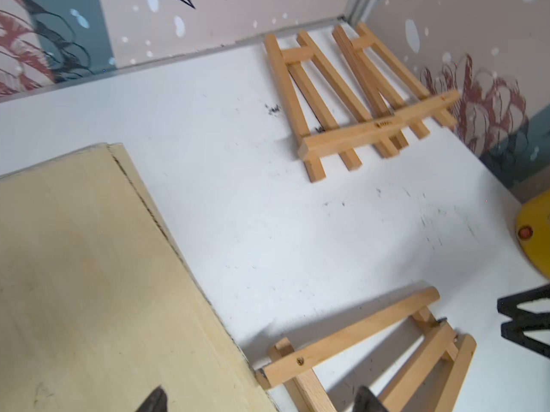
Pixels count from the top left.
> How far is the plywood sheet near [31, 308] beyond where the jaws currently end, along the gripper axis?
Around 13.7 centimetres
> what's the forward distance to the easel near [291, 372] from the fingertips along the gripper's axis
Around 12.5 centimetres
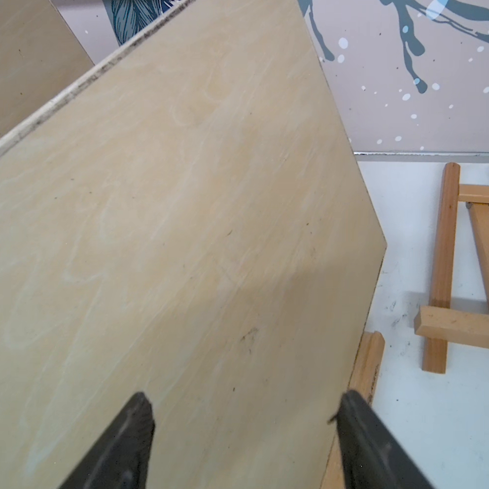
> How far is the plywood sheet near [160, 251] beyond where the jaws currently end, along the gripper axis?
Around 6.5 centimetres
